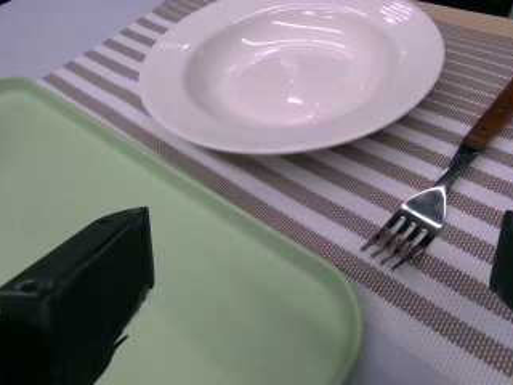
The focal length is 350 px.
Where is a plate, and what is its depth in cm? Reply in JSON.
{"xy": [292, 68], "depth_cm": 27.8}
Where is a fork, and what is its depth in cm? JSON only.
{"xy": [449, 172], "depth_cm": 20.3}
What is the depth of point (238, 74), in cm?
28.1
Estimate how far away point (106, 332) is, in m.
0.068
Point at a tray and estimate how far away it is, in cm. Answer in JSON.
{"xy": [188, 281], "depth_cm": 17.9}
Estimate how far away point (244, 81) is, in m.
0.275
